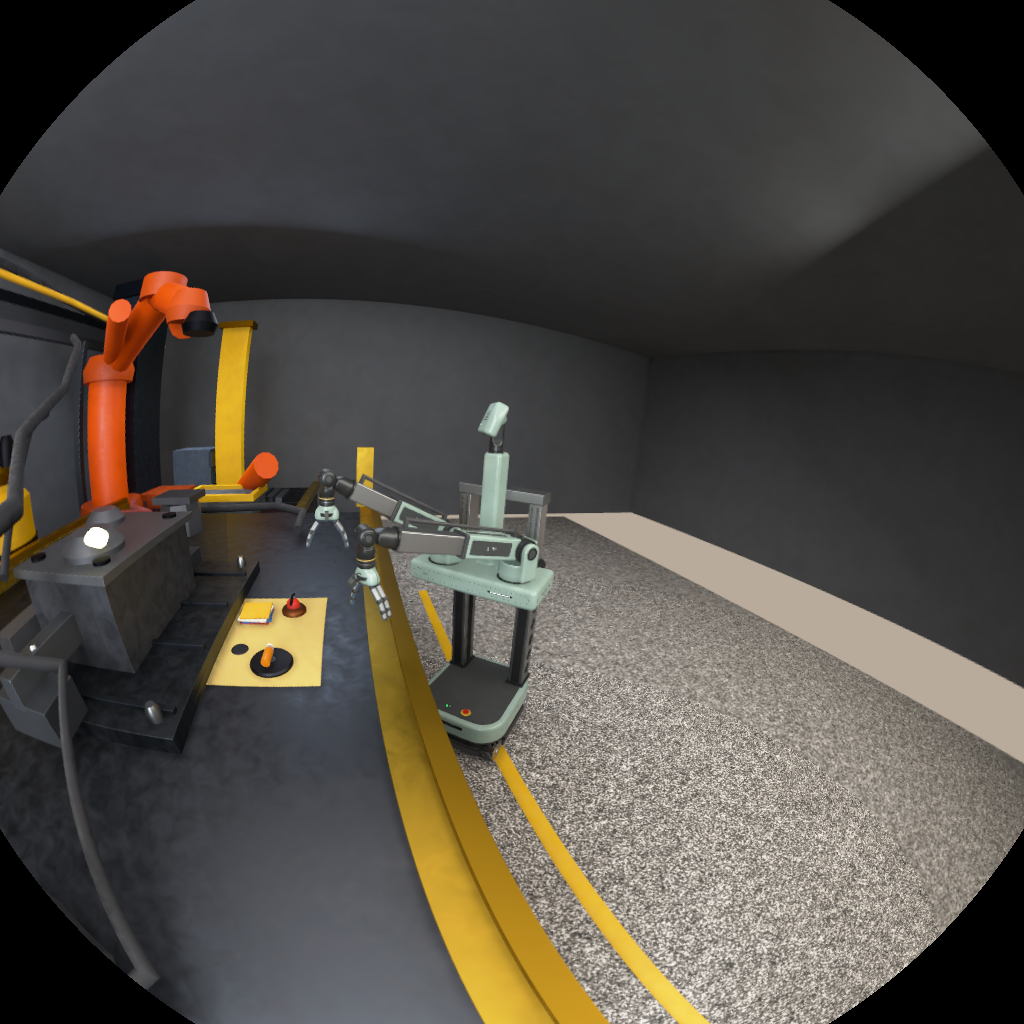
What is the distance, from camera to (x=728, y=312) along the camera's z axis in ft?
11.83

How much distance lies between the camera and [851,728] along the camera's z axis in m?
1.41

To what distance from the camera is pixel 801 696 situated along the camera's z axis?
6.142 ft

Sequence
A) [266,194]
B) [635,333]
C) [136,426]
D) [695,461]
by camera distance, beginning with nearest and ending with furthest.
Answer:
[266,194] < [136,426] < [635,333] < [695,461]

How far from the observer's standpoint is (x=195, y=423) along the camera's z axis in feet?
13.31

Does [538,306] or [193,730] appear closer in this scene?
[193,730]

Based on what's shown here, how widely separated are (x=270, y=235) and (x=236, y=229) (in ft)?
1.27

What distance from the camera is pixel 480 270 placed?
12.027 ft

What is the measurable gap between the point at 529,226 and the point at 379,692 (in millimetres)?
3548

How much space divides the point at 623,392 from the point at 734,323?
10.595 ft

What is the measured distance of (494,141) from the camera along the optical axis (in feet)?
4.68

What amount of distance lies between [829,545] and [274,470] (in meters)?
6.86

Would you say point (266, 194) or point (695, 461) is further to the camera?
point (695, 461)

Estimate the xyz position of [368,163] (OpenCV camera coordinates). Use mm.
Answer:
(-1007, -2445, 1558)

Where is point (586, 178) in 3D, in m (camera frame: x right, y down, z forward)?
(0.524, -2.346, 1.751)

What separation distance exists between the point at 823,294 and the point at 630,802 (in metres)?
4.54

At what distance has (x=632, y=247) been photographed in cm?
267.1

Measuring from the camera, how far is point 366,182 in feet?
5.88

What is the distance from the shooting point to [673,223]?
6.864ft

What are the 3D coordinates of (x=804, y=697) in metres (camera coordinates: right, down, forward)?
(2.209, 1.401, 1.854)

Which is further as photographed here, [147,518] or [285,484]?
[285,484]

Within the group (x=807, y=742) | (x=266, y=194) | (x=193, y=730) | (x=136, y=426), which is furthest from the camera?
(x=136, y=426)

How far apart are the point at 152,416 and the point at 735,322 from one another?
736.2 cm
